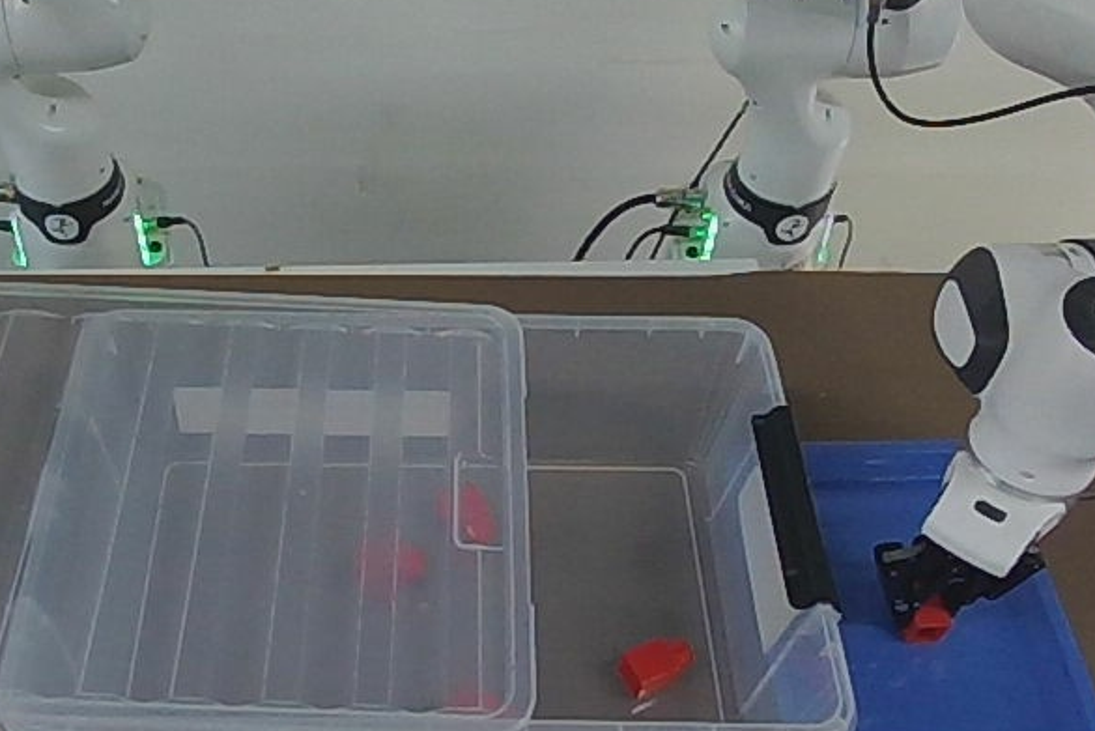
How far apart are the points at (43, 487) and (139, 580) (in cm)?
11.5
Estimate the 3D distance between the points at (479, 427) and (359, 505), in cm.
11.7
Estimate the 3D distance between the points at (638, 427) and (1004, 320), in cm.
40.4
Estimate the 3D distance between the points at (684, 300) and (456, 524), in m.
0.518
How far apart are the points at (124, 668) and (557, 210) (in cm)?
142.9
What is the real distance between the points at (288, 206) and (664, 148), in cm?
63.5
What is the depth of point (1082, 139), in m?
1.902
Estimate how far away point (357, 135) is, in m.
1.847
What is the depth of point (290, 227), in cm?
200.2
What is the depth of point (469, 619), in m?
0.796
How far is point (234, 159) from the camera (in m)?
1.877
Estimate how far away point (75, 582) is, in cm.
81.2
